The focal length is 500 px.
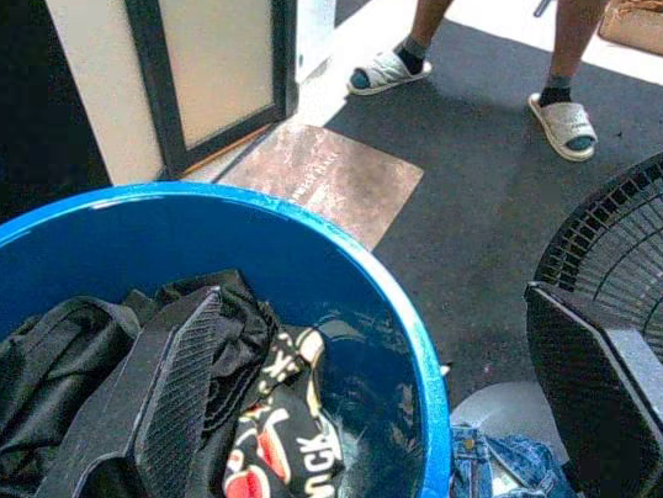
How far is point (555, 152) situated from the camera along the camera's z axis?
1.224m

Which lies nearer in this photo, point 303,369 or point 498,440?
point 303,369

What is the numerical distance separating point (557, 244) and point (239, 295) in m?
0.265

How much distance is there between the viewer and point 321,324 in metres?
0.381

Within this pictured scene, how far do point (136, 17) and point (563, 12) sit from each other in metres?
0.932

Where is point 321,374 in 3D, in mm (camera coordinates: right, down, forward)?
(-8, 95, 381)

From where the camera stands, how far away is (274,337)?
0.383 m

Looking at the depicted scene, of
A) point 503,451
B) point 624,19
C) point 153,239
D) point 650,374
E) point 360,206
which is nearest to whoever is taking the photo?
point 650,374

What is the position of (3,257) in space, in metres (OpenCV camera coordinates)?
(-0.199, 0.005, 0.299)

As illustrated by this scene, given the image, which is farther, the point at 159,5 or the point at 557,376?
the point at 159,5

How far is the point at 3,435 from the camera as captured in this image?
304 mm

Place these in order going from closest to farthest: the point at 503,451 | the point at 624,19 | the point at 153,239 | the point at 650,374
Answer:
the point at 650,374 < the point at 153,239 < the point at 503,451 < the point at 624,19

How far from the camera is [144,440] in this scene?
0.069 meters

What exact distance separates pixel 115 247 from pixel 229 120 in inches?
31.08

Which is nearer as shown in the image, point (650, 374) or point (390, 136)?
point (650, 374)

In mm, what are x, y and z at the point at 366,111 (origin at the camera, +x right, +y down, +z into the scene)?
(88, -346, 1257)

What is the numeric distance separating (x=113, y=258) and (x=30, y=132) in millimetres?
119

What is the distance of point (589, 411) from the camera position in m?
0.083

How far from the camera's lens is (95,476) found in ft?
0.214

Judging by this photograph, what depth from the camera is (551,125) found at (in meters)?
1.238

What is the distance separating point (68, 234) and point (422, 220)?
31.74 inches

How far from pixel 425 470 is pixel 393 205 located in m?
0.854

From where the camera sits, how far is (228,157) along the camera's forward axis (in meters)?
1.114
